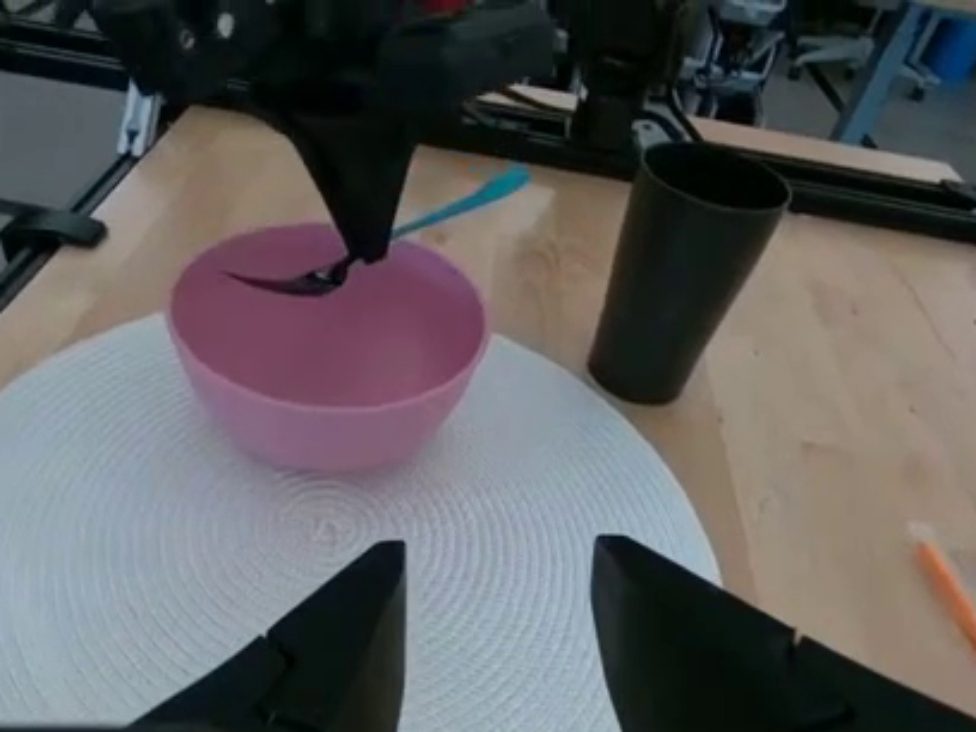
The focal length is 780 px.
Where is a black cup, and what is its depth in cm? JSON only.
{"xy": [723, 218], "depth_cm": 36.3}
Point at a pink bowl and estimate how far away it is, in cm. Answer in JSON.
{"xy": [331, 374], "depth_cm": 41.9}
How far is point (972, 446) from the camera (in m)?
0.461
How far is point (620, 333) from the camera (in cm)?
43.1
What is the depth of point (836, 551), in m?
0.385
